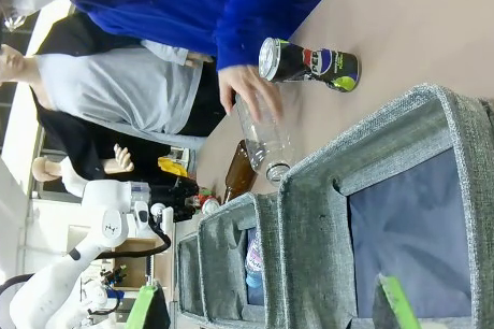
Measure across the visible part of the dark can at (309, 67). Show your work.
True span ≈ 13.9 cm
Edge pixels: (259, 57), (359, 77)
Apparent span = √((359 - 259)² + (77 - 57)²) = 102 px
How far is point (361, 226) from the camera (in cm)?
47.2
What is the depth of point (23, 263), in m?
5.027
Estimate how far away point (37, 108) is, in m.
1.192
